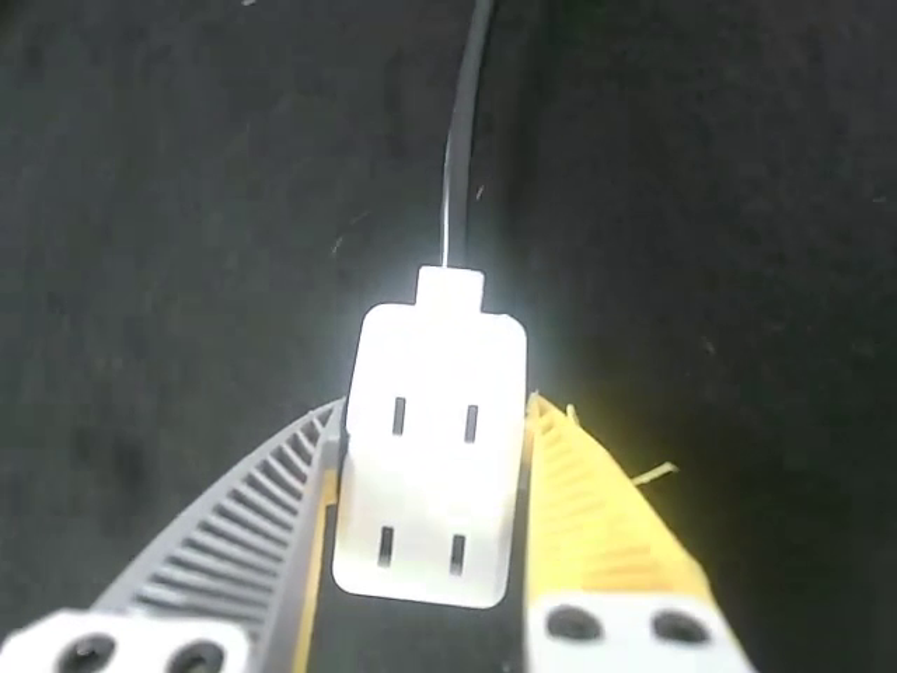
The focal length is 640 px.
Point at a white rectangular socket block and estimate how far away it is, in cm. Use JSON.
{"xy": [437, 396], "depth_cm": 11.5}
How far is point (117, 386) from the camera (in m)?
0.161
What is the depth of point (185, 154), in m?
0.155
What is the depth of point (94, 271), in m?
0.158
